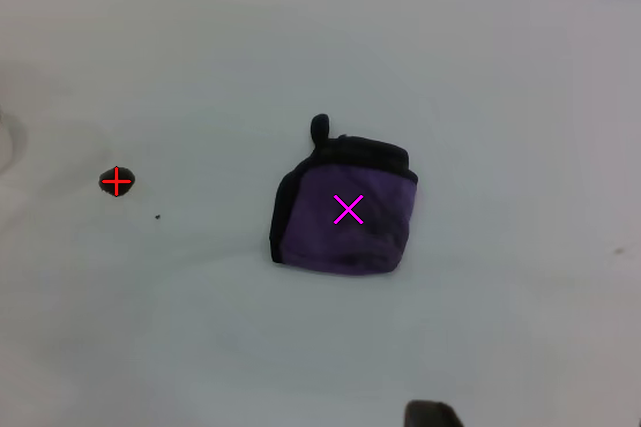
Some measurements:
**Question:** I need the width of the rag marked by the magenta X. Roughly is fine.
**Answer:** Roughly 11 centimetres.

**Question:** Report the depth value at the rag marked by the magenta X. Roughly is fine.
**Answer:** Roughly 56 centimetres.

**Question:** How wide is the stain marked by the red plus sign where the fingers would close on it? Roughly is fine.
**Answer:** Roughly 3 centimetres.

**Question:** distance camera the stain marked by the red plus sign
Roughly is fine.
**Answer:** Roughly 61 centimetres.

